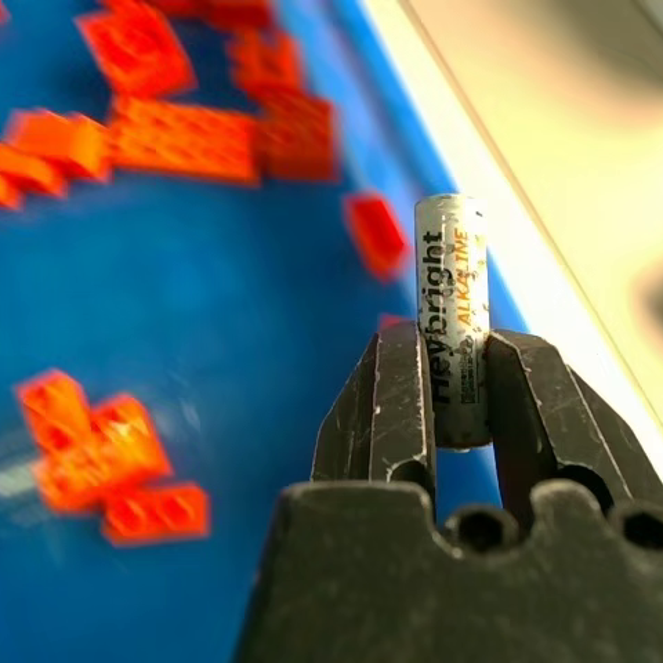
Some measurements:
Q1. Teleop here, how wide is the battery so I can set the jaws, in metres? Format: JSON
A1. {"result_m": 0.014}

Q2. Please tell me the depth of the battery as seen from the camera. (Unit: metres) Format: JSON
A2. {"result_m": 0.110}

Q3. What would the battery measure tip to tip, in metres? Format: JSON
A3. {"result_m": 0.051}

